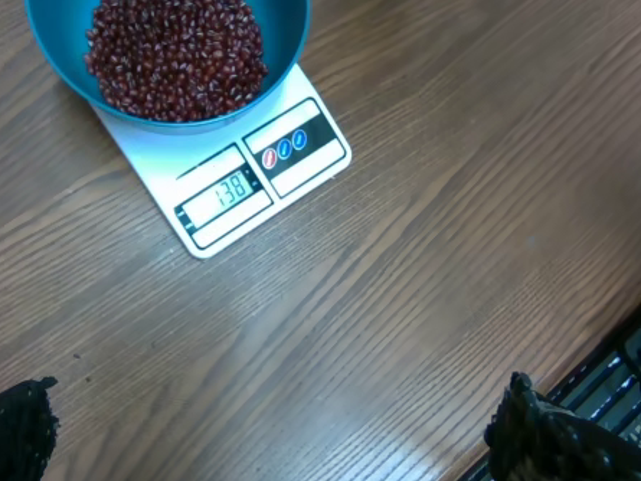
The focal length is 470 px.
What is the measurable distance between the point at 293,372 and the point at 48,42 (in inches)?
10.99

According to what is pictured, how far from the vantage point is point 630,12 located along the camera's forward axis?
0.49m

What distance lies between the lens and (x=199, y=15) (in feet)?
1.08

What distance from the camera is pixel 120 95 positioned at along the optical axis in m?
0.31

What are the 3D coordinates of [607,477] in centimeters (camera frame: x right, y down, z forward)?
(4.1, 3.4, 7.0)

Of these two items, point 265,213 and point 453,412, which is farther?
point 453,412

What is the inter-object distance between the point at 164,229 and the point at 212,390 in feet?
0.42

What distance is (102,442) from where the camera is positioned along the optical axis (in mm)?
324

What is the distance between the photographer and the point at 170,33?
0.32 m

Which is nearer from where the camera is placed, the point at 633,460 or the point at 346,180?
the point at 633,460

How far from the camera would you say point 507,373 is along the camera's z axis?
0.41m

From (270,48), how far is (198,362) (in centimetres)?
23.9

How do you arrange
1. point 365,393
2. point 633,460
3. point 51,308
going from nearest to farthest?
1. point 633,460
2. point 51,308
3. point 365,393

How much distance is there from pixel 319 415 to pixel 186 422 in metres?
0.10

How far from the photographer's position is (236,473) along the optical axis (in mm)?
345

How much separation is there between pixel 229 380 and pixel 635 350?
34.1 centimetres

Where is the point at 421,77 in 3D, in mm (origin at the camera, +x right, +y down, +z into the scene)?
(89, -146, 425)

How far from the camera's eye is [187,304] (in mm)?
351

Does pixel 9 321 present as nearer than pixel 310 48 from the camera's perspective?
Yes

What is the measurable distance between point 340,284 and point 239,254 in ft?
0.28

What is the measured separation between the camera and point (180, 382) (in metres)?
0.34

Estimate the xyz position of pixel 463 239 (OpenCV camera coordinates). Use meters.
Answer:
(0.122, -0.001, 0.416)

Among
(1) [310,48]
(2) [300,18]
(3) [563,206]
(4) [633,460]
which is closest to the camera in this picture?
(4) [633,460]
